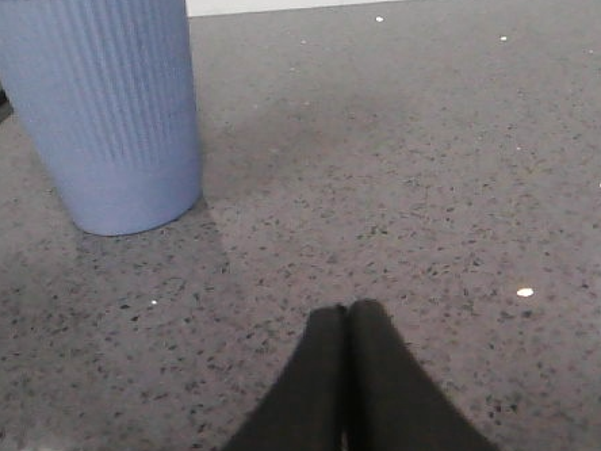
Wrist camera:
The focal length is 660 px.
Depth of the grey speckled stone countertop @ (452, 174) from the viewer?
0.290 m
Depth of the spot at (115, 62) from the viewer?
0.233 m
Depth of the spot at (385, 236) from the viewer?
0.256 m
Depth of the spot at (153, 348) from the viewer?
0.220 m
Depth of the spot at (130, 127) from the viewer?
0.249 m
